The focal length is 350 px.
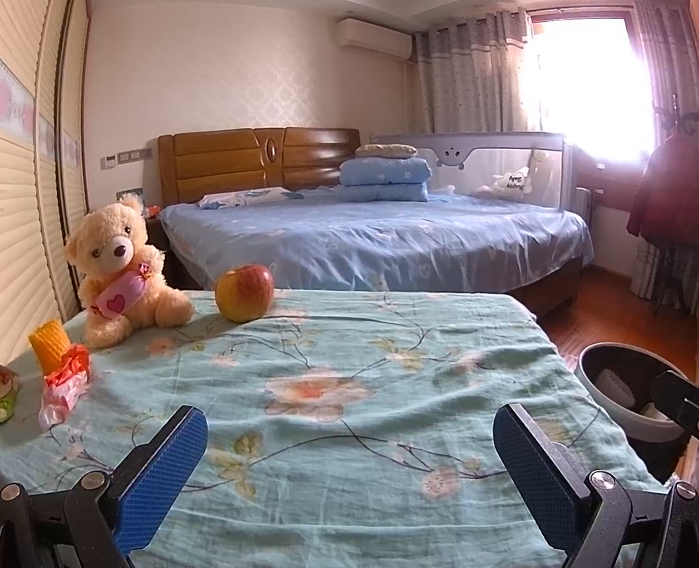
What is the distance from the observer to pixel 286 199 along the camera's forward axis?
2293 mm

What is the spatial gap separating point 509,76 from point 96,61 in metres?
3.254

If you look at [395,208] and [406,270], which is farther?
[395,208]

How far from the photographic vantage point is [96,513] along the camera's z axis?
0.159 ft

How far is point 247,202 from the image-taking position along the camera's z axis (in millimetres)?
2165

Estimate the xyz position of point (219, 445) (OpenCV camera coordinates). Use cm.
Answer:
(-11.2, 13.7, 26.2)

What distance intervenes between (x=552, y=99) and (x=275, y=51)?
2.345 metres

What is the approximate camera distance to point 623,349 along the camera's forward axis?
16.33 inches

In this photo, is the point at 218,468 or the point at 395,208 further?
the point at 395,208

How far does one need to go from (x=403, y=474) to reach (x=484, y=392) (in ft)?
0.429

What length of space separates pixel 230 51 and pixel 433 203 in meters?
2.053

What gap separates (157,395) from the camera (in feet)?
1.062

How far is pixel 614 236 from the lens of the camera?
207.8 centimetres

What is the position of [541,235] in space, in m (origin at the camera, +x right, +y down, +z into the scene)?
(0.770, -0.205, 1.244)

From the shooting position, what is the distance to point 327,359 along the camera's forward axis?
0.403m

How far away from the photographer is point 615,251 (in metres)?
2.099

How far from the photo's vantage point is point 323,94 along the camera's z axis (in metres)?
2.818

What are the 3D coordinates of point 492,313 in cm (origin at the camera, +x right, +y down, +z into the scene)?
(21.9, 4.3, 50.3)

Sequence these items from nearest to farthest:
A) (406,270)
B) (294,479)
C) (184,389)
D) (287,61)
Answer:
(294,479) → (184,389) → (406,270) → (287,61)

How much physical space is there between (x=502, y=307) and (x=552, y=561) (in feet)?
1.394

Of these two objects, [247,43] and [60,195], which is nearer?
[60,195]

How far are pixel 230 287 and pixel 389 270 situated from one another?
39.3 centimetres

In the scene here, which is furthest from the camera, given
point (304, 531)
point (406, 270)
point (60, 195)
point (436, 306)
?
point (60, 195)
